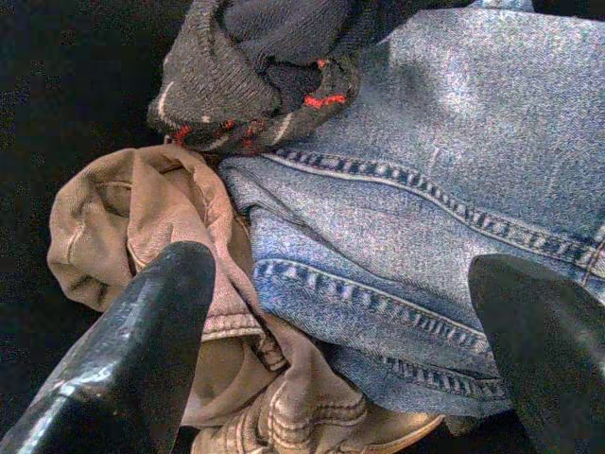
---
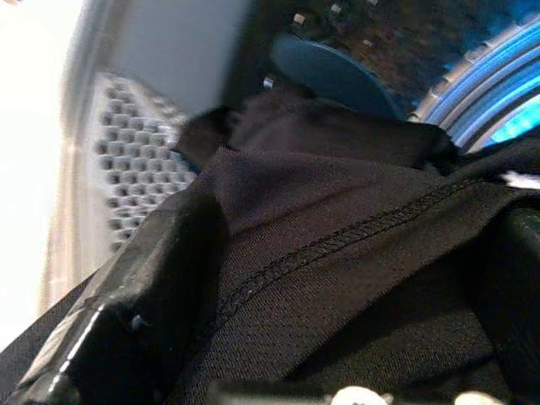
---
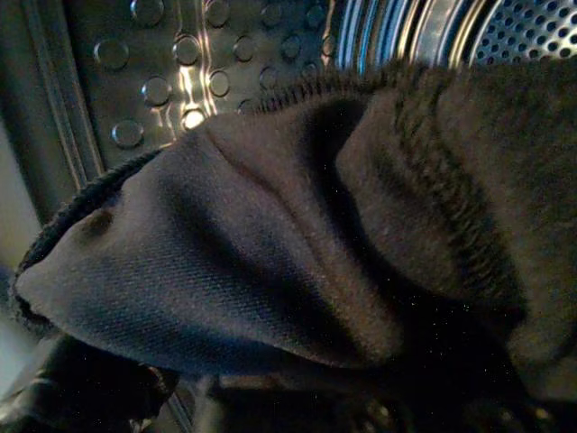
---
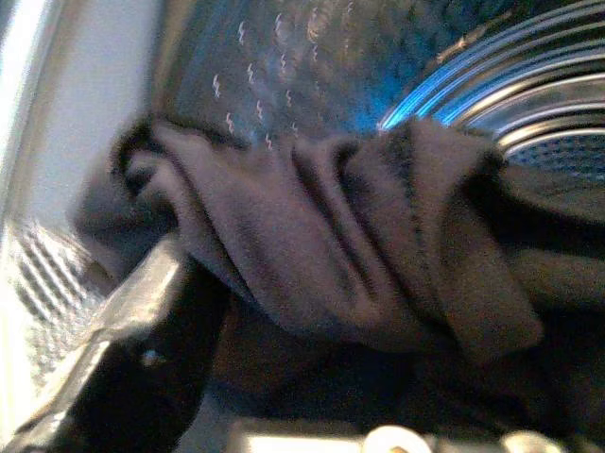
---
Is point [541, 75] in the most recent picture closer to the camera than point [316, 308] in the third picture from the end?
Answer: No
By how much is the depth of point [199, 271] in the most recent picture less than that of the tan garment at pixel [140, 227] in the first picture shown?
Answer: 8.3 cm
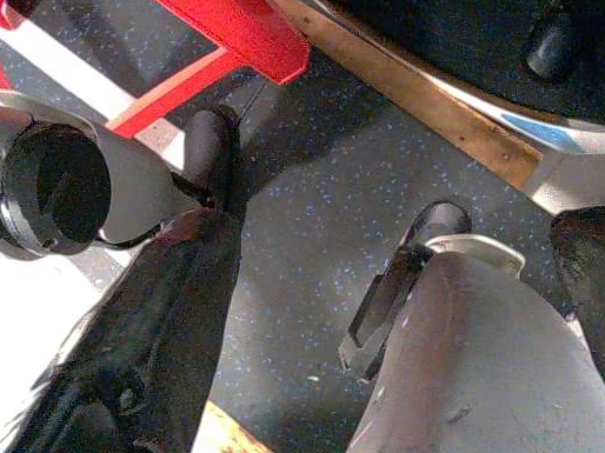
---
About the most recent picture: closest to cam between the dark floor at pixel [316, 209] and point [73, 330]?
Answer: Point [73, 330]
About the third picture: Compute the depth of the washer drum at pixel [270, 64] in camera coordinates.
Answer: 38.4 cm
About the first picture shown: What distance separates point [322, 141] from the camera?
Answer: 18.0 cm
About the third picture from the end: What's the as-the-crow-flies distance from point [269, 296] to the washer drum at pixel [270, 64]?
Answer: 36.4 cm
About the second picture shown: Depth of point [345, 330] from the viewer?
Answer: 7.4 cm
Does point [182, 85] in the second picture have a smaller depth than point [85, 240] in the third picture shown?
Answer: No
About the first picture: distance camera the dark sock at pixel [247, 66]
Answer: 14.5 cm
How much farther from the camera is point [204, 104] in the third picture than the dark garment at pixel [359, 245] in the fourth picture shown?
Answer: 27.6 cm
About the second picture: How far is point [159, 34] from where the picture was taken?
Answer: 16.6 cm
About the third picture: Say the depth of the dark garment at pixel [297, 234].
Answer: 6.1 cm
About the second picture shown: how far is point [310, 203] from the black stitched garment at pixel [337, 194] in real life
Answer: 0.7 cm
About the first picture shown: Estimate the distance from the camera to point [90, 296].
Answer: 15.0 cm
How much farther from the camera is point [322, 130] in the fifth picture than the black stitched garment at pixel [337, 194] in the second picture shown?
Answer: 51.0 cm
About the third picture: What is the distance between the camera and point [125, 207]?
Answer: 7.1 cm
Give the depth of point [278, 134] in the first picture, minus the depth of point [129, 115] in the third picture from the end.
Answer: -12.5 cm
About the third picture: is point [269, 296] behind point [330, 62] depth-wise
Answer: No
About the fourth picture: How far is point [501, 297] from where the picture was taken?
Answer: 6.2 cm
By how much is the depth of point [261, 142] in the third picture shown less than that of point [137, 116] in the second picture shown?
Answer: 10.2 cm
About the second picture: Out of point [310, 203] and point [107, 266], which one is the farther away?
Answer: Point [310, 203]
